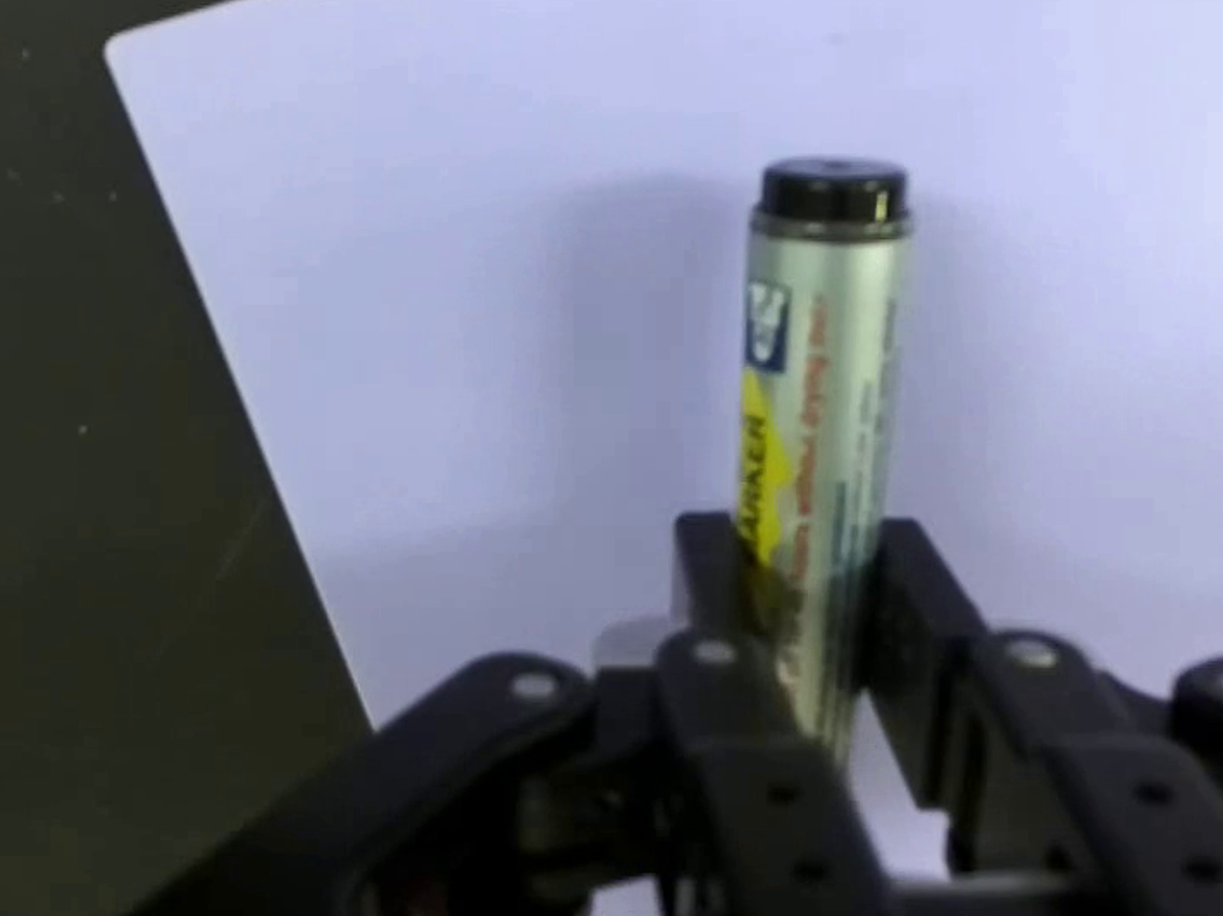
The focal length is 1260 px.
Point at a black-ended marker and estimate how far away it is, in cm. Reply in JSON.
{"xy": [824, 388], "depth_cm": 14.6}
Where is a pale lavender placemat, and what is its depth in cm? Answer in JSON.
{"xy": [1213, 353], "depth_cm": 18.7}
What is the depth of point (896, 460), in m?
0.19
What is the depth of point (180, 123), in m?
0.16
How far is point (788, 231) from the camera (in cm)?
14.2
